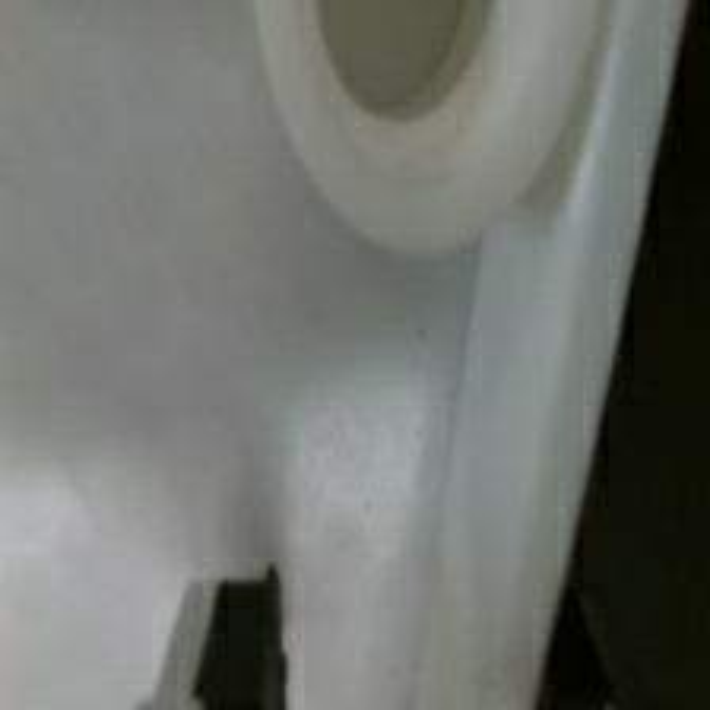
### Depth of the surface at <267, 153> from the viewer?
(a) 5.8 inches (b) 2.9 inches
b

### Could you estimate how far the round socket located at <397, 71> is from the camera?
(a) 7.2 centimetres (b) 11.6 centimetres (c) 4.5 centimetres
a

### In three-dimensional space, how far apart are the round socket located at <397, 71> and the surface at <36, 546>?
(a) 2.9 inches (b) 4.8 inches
a

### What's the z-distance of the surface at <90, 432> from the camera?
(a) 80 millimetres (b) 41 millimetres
a

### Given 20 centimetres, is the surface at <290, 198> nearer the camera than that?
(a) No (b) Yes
b

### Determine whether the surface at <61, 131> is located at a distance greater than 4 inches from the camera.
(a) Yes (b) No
b

